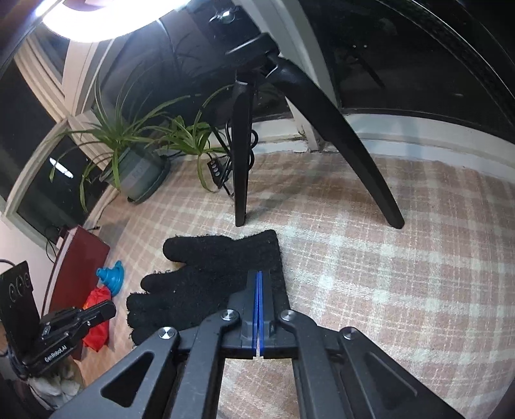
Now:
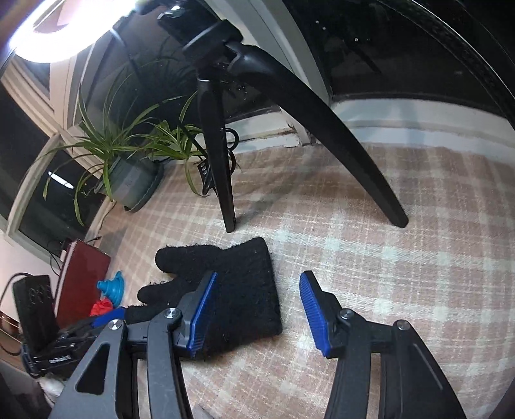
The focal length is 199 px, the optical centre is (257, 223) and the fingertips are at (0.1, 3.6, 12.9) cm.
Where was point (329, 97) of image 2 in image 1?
[338, 109]
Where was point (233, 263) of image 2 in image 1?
[245, 253]
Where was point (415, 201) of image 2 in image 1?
[411, 207]
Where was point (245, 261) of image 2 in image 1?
[258, 250]
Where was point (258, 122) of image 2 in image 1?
[270, 127]
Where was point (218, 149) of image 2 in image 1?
[244, 146]
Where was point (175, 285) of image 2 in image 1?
[183, 274]
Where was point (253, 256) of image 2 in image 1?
[267, 245]
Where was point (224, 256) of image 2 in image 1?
[235, 246]
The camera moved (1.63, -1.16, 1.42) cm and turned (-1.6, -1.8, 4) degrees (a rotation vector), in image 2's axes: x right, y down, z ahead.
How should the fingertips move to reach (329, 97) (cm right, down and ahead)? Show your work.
Match in image 1: (338, 109)
Lens distortion: too large to triangulate
Depth by eye: about 20.1 cm
Right of the camera: about 9.0 cm
Down from the camera: about -15.8 cm
Offset = (right, down, depth) - fingertips = (9.0, -15.8, 20.1) - (0.1, 3.6, 12.9) = (8.9, -19.4, 7.2) cm
Between the fingers? no
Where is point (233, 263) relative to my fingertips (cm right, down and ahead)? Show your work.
Match in image 1: (245, 253)
Lens distortion: small
Without the rotation = (245, 253) rotated by (1.6, 1.8, -4) degrees = (253, 248)
Shift in x = 253 - 233 = 20 px
Pixels from centre = 253 - 257 = -4 px
Depth = (focal length * move right - pixels from centre * move ahead) / shift = (199 * 1.63 - (-4) * 1.42) / 20 = (324.37 - (-5.68)) / 20 = 330.05 / 20 = 16.5 cm
Right of the camera = (x - centre x) * depth / focal length = (233 - 257) * 16.5 / 199 = -2.0 cm
Down from the camera = (y - centre y) * depth / focal length = (263 - 223) * 16.5 / 199 = 3.3 cm
Offset = (right, down, depth) - fingertips = (-2.0, 3.3, 16.5) - (0.1, 3.6, 12.9) = (-2.1, -0.3, 3.6) cm
Between the fingers? no
